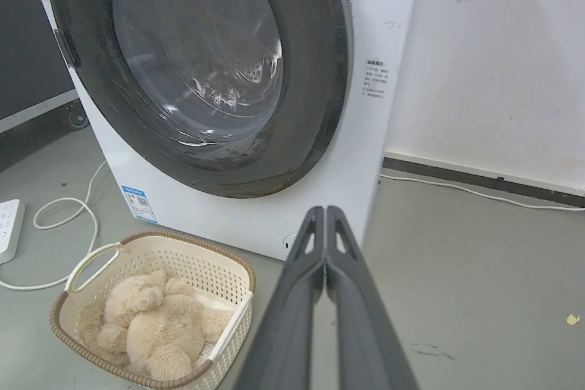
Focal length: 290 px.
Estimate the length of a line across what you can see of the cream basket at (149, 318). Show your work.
Physical size ≈ 25.7 cm
Edges: (124, 379), (186, 235)
Apparent size = sqrt((186 - 124)^2 + (379 - 235)^2) = 157 px
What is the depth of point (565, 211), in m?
0.918
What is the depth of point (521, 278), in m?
0.716
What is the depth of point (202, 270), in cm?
60.2
